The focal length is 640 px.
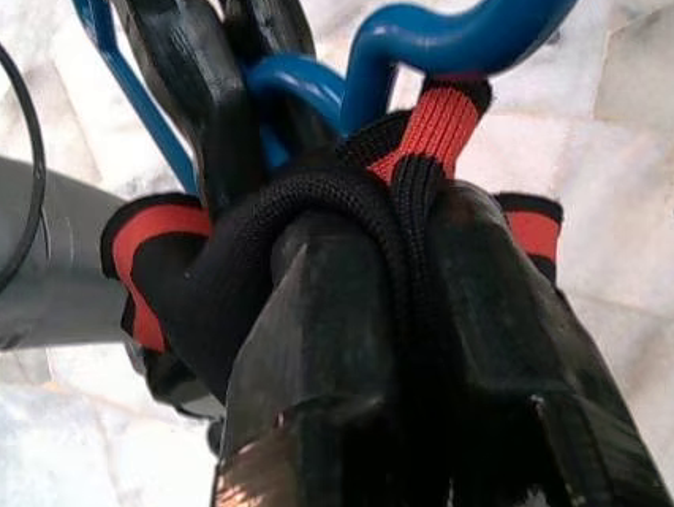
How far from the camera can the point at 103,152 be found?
108.8 centimetres

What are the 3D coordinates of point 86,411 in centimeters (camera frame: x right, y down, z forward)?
(-36.5, 22.9, 94.9)

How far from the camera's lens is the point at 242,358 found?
68 millimetres

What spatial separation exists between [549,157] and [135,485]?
0.738 m

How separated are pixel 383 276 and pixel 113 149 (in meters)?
1.101

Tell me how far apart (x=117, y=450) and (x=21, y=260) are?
29.01 inches

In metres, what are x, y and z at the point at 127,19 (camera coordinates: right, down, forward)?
(-0.049, -0.055, 0.150)

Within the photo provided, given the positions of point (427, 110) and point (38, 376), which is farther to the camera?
point (38, 376)

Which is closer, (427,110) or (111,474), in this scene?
(427,110)

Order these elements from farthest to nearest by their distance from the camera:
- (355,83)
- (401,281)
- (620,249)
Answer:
(620,249)
(355,83)
(401,281)

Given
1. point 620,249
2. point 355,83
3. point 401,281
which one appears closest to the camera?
point 401,281

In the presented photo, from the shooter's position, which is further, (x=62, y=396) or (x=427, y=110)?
(x=62, y=396)

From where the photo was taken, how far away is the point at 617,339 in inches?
30.78

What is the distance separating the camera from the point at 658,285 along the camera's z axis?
79.8cm

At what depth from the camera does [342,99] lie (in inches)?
4.05

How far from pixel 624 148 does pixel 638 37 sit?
209 millimetres

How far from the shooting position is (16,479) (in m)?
0.938

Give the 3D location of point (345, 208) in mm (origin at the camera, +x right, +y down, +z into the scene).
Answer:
(1, -6, 76)

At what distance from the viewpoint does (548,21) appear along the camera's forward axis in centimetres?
6.5

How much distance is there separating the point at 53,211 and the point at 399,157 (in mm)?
233

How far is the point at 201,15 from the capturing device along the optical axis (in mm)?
144

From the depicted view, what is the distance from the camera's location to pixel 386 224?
0.241ft

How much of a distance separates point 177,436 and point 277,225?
2.862 ft
